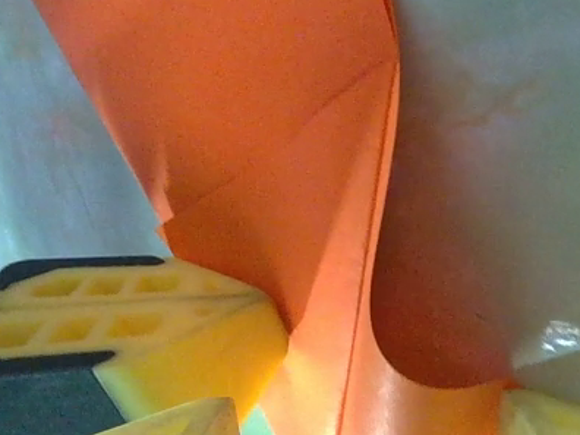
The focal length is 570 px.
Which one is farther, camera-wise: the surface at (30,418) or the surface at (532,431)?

Probably the surface at (30,418).

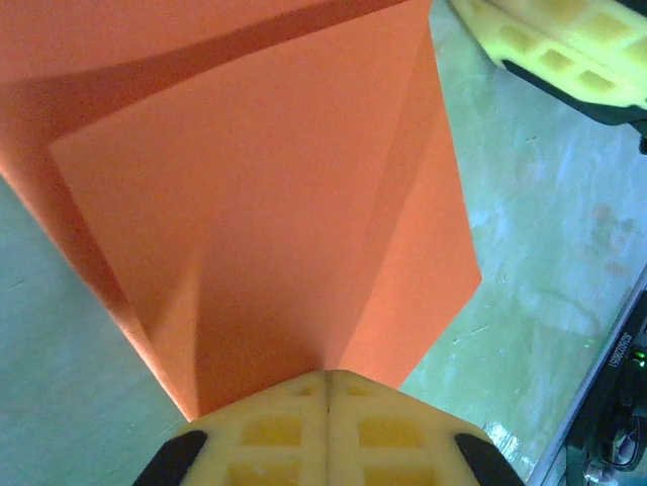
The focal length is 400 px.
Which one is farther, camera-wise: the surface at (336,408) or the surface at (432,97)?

Probably the surface at (432,97).

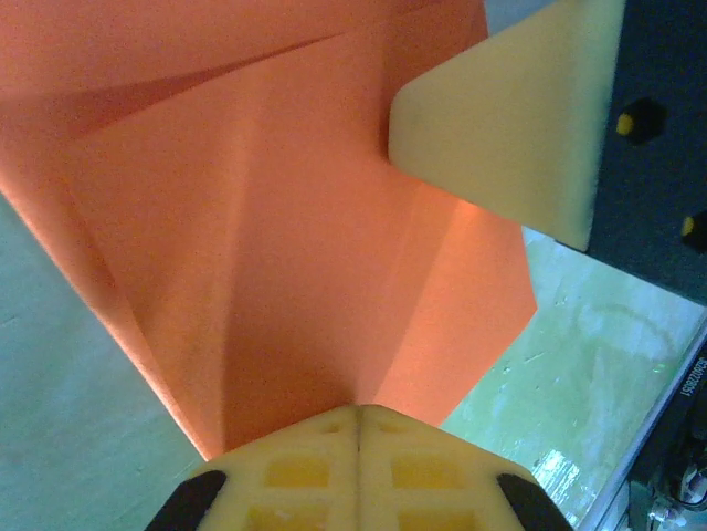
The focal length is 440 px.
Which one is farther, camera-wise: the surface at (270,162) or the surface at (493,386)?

Probably the surface at (493,386).

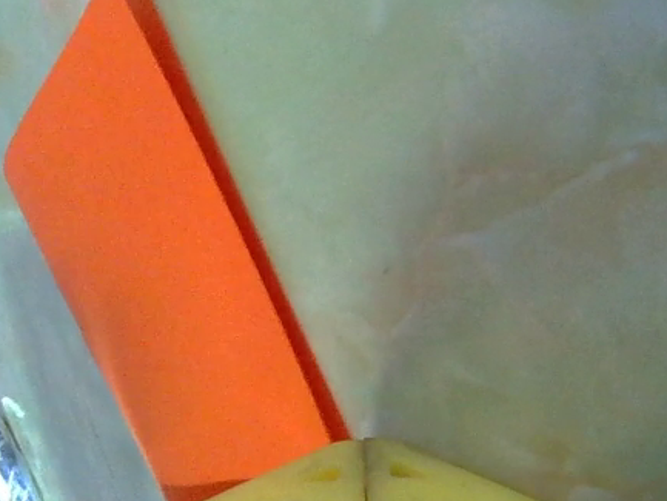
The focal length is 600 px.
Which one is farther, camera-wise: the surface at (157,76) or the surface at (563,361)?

Probably the surface at (157,76).

